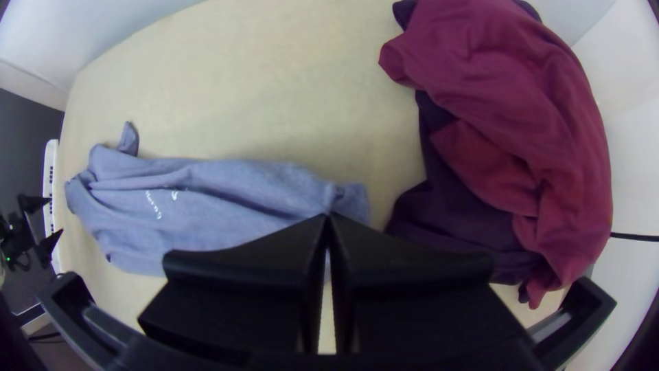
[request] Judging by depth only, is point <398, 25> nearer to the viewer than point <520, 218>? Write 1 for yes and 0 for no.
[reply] 0
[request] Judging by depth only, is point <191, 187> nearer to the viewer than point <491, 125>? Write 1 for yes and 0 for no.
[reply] 0
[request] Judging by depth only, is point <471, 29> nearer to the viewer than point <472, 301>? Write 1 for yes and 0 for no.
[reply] 0
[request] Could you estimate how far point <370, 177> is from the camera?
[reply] I'd estimate 202 millimetres.
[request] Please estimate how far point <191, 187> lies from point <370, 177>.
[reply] About 185 millimetres apart.
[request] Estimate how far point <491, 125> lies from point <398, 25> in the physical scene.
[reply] ~157 millimetres
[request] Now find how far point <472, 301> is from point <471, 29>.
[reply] 181 millimetres or so.
